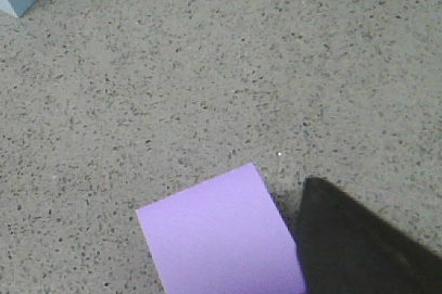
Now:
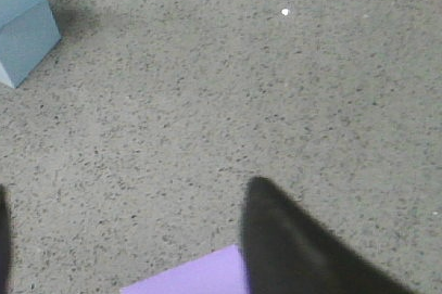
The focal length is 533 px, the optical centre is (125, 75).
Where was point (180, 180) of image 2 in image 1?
[195, 104]
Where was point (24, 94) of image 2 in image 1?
[30, 24]
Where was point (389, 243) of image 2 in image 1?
[413, 158]
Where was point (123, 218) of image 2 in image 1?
[137, 143]
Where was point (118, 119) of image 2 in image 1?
[129, 46]
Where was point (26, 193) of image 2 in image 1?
[38, 123]
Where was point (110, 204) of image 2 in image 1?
[123, 130]
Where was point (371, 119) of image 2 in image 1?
[394, 33]
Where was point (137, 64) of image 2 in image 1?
out of view
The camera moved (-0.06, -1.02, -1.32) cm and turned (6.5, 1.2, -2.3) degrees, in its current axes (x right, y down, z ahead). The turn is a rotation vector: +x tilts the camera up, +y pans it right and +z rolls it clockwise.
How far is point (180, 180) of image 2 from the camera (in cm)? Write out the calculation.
Same point in image 1: (195, 104)
Lens distortion: small
Without the rotation = (195, 104) rotated by (-6.5, -1.2, 2.3) degrees = (182, 168)
Shift in y = 168 - 180 = -12 px
Pixels from centre = 168 - 75 = 93 px
Depth = (focal length * move down - pixels from centre * move ahead) / shift = (533 * (-1.02) - 93 * (-1.32)) / (-12) = (-543.66 - (-122.76)) / (-12) = -420.9 / (-12) = 35.1 cm
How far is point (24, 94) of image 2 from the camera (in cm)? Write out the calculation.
Same point in image 1: (30, 24)
Lens distortion: small
Without the rotation = (30, 24) rotated by (-6.5, -1.2, 2.3) degrees = (20, 81)
Shift in y = 81 - 94 = -13 px
Pixels from centre = 81 - 75 = 6 px
Depth = (focal length * move down - pixels from centre * move ahead) / shift = (533 * (-1.02) - 6 * (-1.32)) / (-13) = (-543.66 - (-7.92)) / (-13) = -535.74 / (-13) = 41.2 cm
